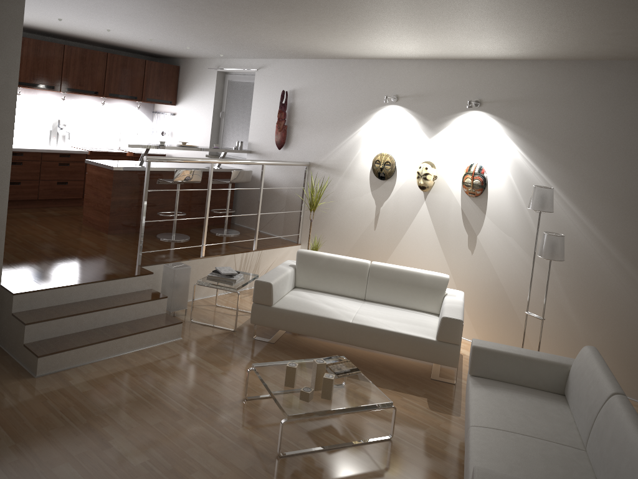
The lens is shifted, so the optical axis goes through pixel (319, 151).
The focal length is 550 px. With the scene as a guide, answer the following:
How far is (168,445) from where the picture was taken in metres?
3.20

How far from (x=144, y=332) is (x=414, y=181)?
3084mm

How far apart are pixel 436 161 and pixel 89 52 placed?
5.04 metres

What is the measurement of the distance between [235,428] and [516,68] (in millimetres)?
3942

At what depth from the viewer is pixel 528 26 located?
3.78 meters

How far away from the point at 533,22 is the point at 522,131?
5.75ft

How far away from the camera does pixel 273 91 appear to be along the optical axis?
24.2ft

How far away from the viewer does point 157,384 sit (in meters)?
3.89

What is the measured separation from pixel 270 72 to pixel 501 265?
390 centimetres

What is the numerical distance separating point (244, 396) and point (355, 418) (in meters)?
0.79

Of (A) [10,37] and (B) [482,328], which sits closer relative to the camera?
(A) [10,37]

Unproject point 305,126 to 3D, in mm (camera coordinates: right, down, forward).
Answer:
(-171, -321, 6963)

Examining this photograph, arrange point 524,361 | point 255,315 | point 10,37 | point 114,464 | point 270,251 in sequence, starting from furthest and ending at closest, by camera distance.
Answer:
point 270,251, point 255,315, point 10,37, point 524,361, point 114,464

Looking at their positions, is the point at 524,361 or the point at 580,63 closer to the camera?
the point at 524,361

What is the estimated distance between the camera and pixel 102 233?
6315mm

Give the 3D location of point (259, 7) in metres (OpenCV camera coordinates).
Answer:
(-0.45, -1.10, 4.15)

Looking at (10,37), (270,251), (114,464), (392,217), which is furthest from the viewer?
(270,251)

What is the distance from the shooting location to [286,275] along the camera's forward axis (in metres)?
5.05

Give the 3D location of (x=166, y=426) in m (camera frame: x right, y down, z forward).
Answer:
(-0.94, 1.70, 3.38)

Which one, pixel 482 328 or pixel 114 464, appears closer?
pixel 114 464

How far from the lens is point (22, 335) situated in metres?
3.98

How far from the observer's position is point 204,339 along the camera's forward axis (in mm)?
4762

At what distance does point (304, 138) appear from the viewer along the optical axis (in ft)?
22.8
